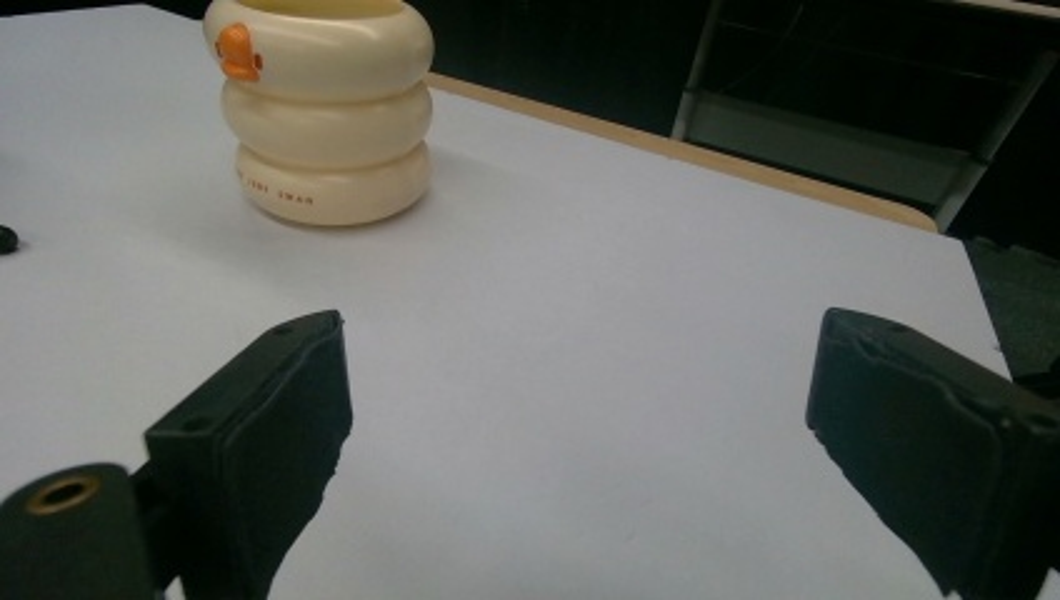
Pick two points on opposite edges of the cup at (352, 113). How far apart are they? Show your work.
True size: about 9.7 cm
Opposite edges: (223, 113), (431, 113)
Size in the image = 431 - 223 = 208 px
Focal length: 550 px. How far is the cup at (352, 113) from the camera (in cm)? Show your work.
Distance from the camera = focal length * true size / size in the image = 550 * 9.7 / 208 = 25.6 cm
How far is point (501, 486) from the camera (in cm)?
17.8
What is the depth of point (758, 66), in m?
1.567
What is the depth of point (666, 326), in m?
0.254
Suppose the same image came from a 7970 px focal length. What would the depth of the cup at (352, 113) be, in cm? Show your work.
Distance from the camera = focal length * true size / size in the image = 7970 * 9.7 / 208 = 371.7 cm
